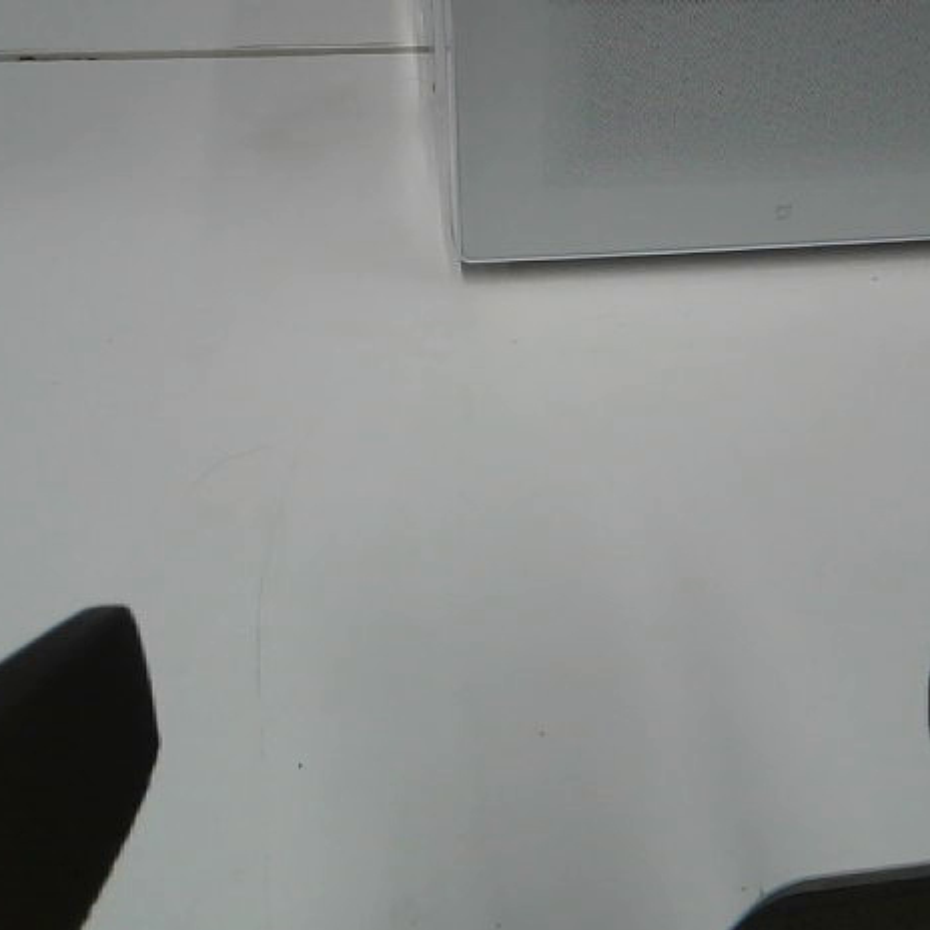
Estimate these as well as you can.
Work out whether, in its camera frame, the gripper shifts up or down to point straight at the microwave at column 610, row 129. Tell me briefly.
=> Direction: up.
Sideways move to line up with the microwave, please. Tell me briefly.
=> From here, 1.5 inches right.
Along the direction of approach, how far does the microwave lie ahead of the tips? Tell me briefly.
=> It's 16.1 inches.
